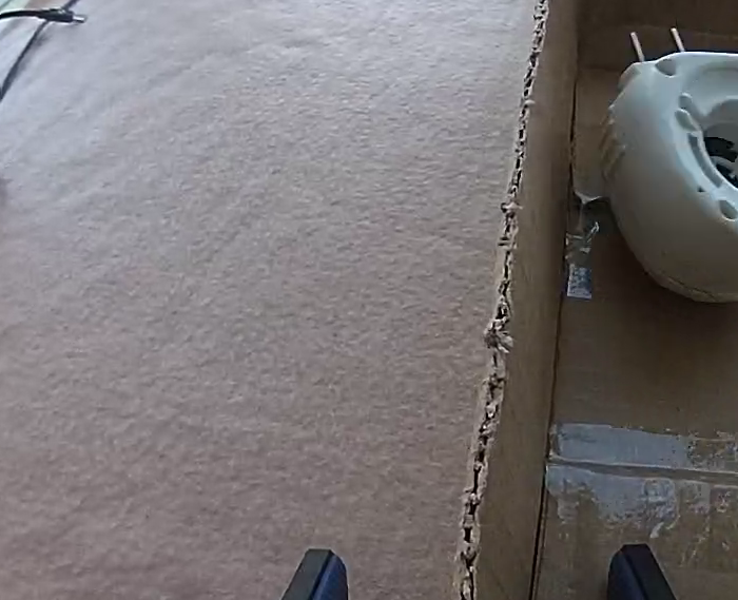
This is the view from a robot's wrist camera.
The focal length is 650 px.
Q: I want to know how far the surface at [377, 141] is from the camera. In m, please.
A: approx. 0.215 m
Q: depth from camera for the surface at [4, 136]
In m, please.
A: approx. 0.272 m
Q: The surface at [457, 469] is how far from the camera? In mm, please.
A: approx. 140 mm
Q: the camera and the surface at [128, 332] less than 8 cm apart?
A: nope
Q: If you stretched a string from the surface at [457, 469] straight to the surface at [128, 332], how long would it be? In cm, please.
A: approx. 10.3 cm
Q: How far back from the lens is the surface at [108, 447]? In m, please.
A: approx. 0.158 m
